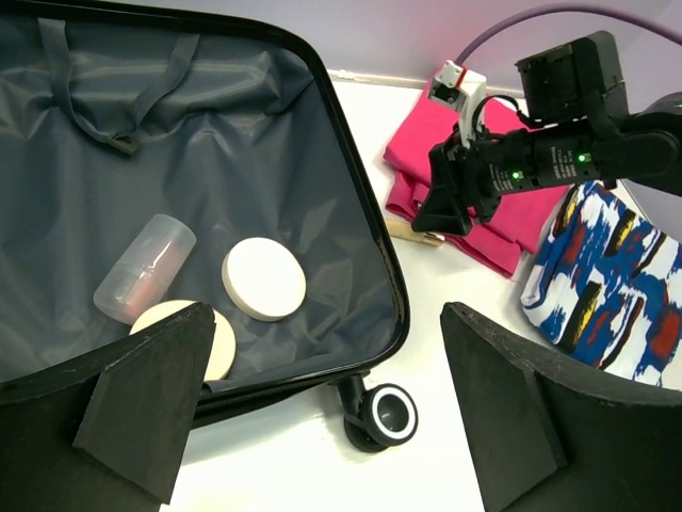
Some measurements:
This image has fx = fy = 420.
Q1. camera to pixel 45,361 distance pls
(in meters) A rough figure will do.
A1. 0.34 metres.

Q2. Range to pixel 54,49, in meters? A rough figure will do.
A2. 0.42 metres.

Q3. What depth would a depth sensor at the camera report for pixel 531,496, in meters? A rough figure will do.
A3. 0.08 metres.

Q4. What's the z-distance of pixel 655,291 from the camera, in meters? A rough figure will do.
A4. 0.58 metres.

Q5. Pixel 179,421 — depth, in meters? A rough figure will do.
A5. 0.12 metres.

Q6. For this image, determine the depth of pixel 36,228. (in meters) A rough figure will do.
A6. 0.39 metres.

